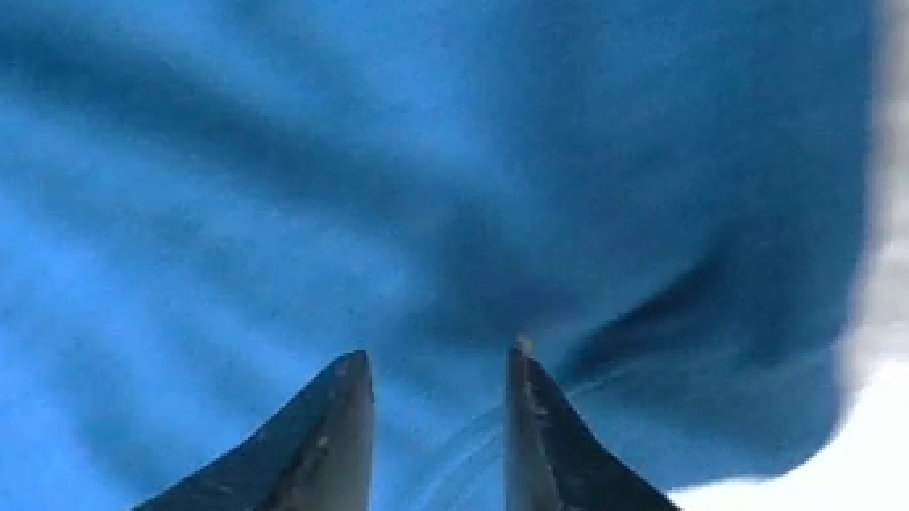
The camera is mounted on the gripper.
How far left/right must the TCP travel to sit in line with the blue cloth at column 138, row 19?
left 3.8cm
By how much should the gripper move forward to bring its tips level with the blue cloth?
2.6cm
